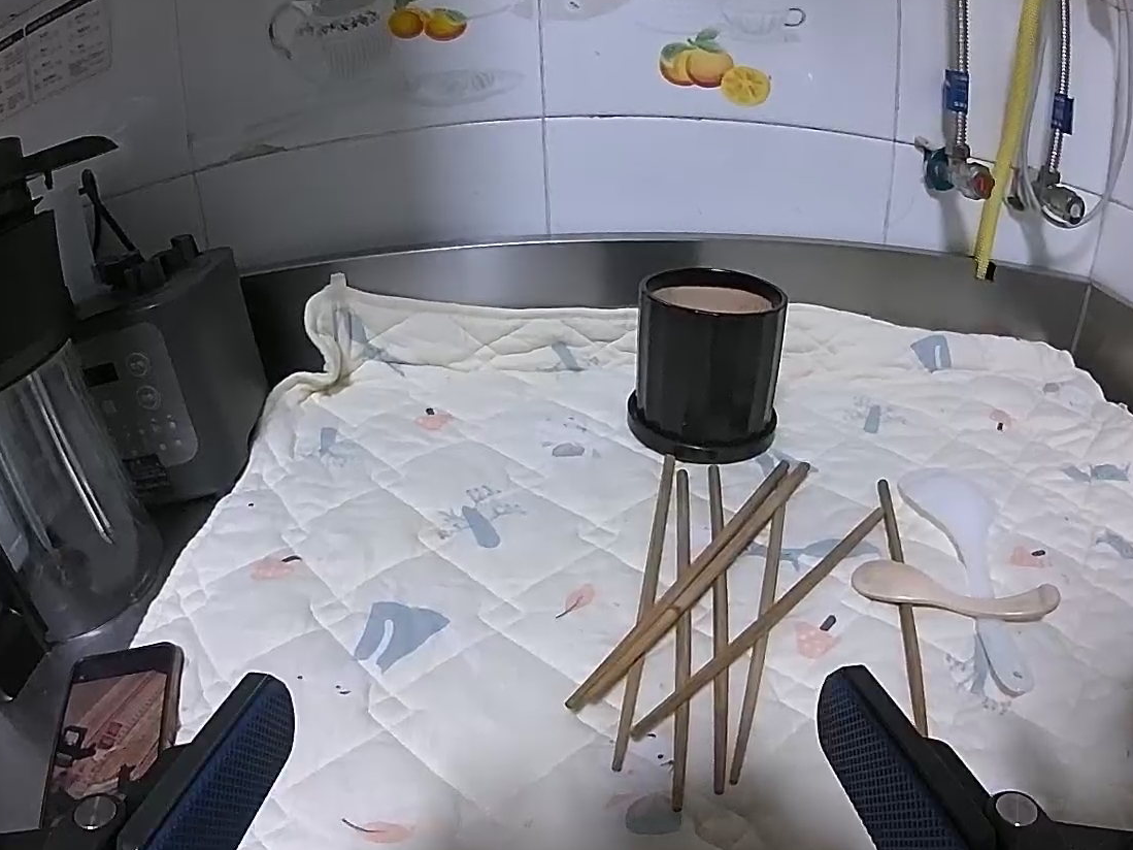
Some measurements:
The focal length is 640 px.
(1) Before I pick it up, is the black holder wider than 15 cm? Yes or no?
Solution: No.
(2) Give an estimate of the distance between the black holder seen at (x=707, y=366) and the quilted cloth seen at (x=450, y=495). Report lengths in cm.
Solution: Approx. 18.7 cm.
(3) For this image, determine the depth of the quilted cloth. Report lengths in cm.
Solution: Approx. 41.2 cm.
